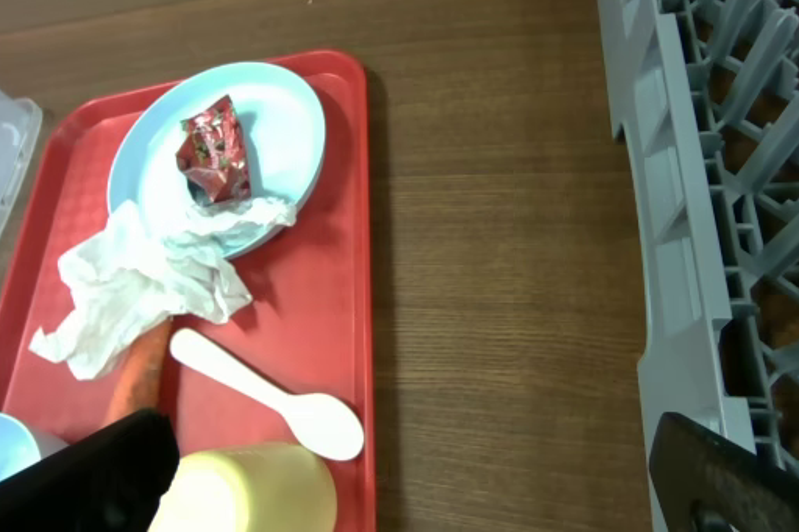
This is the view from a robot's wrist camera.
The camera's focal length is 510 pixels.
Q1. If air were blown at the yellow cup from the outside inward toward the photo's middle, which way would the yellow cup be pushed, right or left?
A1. right

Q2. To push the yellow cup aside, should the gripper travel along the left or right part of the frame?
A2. left

